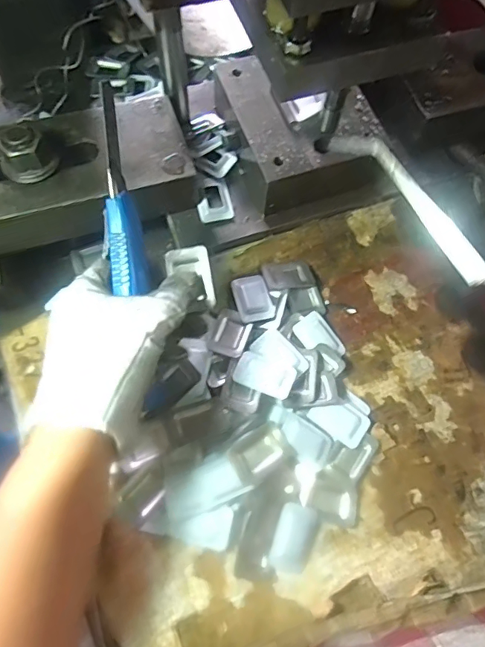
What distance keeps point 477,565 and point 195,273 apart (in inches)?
10.54

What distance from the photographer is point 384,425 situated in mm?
339

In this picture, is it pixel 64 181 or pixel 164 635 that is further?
pixel 64 181

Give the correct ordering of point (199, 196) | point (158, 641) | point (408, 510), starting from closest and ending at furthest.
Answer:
1. point (158, 641)
2. point (408, 510)
3. point (199, 196)

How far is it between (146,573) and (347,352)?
8.08 inches

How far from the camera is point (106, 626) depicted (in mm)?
277

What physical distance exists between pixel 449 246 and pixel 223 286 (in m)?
0.162

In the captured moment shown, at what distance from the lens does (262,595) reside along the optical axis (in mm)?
297

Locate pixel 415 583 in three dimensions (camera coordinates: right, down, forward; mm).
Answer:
(112, 168, 305)

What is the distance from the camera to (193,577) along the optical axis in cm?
29.7

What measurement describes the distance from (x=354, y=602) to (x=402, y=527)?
0.058 meters

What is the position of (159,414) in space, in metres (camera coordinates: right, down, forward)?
(-0.056, 0.061, 0.317)

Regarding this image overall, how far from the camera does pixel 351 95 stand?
1.180 ft

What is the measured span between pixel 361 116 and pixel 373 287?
13.0 centimetres

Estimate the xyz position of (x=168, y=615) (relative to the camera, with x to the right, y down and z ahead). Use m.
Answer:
(-0.045, 0.178, 0.287)

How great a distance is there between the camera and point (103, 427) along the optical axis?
0.745 ft

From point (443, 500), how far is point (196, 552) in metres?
0.173

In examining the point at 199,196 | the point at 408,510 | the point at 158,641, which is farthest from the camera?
the point at 199,196

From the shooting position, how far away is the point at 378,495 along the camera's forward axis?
1.062ft

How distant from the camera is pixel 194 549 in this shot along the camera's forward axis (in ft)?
0.995

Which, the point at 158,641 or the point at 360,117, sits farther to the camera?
the point at 360,117

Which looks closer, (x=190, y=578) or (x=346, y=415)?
(x=190, y=578)

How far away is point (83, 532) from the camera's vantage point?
0.807ft
